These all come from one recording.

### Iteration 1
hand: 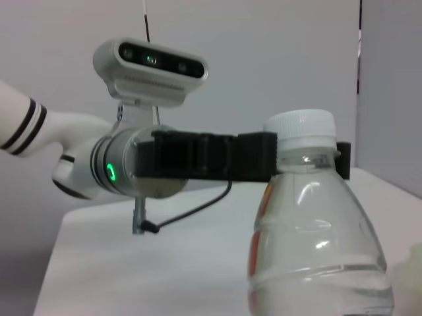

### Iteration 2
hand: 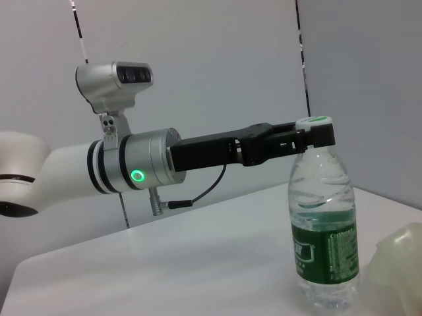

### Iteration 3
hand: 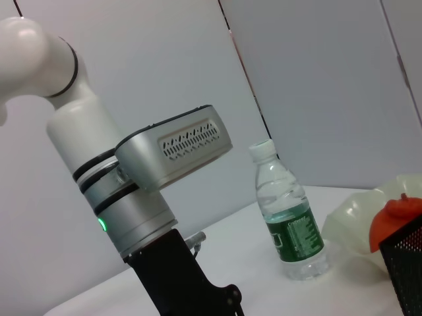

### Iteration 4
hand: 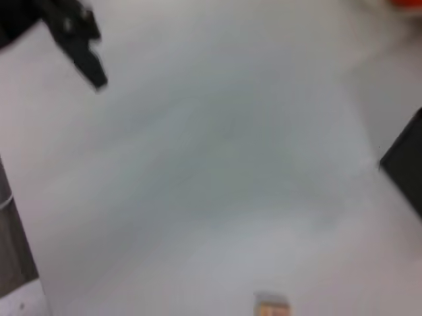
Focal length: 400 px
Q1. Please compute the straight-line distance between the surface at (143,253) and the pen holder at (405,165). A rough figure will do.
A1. 20 cm.

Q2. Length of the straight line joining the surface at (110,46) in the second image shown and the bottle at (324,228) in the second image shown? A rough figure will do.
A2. 50 cm.

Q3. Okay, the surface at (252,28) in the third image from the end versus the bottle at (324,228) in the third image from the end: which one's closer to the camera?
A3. The bottle at (324,228) in the third image from the end.

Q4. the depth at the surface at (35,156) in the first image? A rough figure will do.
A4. 72 cm.

